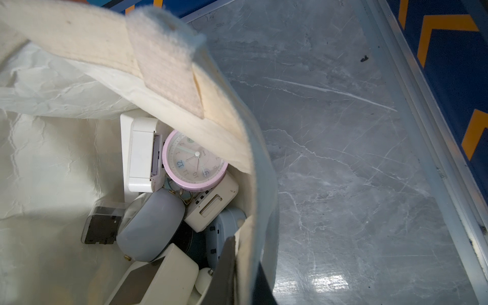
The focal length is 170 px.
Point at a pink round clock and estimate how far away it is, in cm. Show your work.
Pixel: (195, 168)
Edge pixels: (163, 148), (217, 183)
Size in the image = √((217 - 163)² + (183 - 148)²) = 64 px
Physical size ≈ 7.6 cm
Depth = focal length · physical size / size in the image = 170 · 7.6 / 64 = 20.2 cm
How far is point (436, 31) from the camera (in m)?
0.282
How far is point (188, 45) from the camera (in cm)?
6.5
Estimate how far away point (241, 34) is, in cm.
37.9
